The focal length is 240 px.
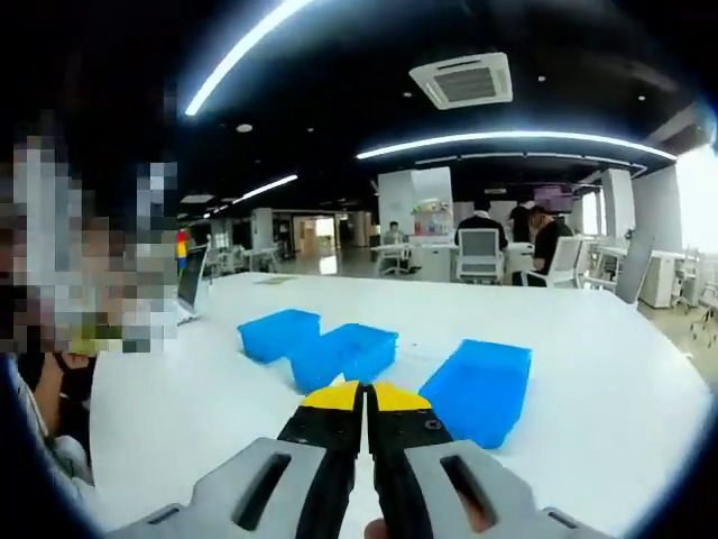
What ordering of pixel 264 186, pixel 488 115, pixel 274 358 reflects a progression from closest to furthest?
pixel 274 358
pixel 488 115
pixel 264 186

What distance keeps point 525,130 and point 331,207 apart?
12.567ft

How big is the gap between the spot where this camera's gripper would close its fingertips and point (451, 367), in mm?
254

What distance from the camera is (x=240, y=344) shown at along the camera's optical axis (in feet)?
1.694

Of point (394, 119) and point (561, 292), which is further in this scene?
point (394, 119)

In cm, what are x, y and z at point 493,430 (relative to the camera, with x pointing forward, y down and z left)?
(18.4, 17.1, -14.0)

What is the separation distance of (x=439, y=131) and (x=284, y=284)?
315.4 centimetres

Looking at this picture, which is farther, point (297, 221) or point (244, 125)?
point (297, 221)

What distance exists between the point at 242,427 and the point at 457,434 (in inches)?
10.99

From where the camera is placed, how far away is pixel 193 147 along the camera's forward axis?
8.584ft

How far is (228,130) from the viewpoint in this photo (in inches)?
97.81

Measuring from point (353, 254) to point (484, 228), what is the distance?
107.96 inches

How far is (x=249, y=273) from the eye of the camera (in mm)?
1714

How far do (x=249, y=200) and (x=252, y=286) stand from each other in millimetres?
4297

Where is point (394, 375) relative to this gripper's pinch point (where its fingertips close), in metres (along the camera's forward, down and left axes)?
(0.256, 0.126, -0.043)

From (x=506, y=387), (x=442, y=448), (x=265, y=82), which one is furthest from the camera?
(x=265, y=82)

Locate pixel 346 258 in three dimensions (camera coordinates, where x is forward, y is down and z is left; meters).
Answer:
(4.635, -0.246, 0.328)

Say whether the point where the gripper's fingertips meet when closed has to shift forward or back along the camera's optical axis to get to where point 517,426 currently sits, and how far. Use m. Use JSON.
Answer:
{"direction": "forward", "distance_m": 0.083}

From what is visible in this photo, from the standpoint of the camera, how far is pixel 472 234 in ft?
7.573

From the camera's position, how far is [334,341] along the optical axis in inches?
17.72

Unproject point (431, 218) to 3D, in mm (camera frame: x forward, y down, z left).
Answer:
(3883, -906, -1169)

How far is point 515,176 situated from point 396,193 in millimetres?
2826

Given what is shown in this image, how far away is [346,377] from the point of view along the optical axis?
318 mm

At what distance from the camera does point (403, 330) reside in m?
0.569

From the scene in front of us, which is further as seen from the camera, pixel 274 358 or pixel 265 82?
pixel 265 82

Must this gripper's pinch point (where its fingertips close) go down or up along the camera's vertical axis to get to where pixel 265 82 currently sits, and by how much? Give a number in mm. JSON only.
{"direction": "up", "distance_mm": 1982}

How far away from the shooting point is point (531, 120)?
210.6 cm
